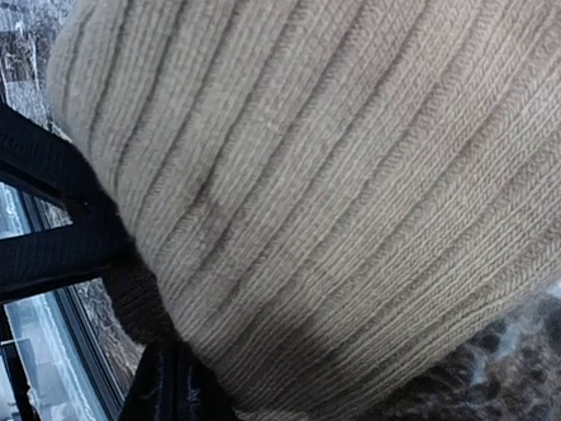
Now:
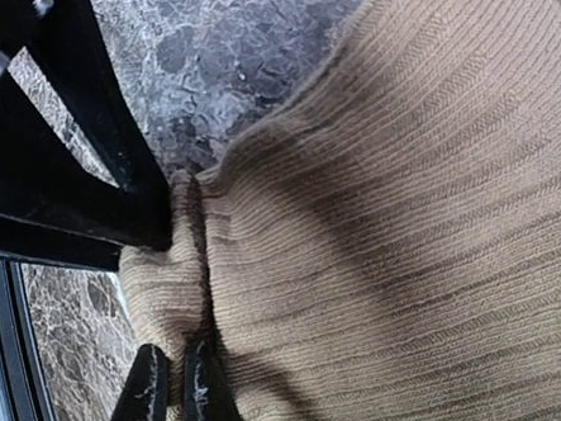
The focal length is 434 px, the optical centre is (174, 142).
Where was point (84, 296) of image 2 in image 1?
hidden
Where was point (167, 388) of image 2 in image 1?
on the gripper
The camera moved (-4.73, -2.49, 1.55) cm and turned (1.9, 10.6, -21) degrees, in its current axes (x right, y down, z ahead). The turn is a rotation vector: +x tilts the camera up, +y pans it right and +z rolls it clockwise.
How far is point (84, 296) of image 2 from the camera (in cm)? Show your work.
Same point in image 1: hidden, so can't triangulate
Estimated depth ≈ 14.6 cm
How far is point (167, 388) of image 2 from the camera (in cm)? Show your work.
Same point in image 1: it moves with the camera, so can't triangulate
Estimated depth ≈ 7.7 cm
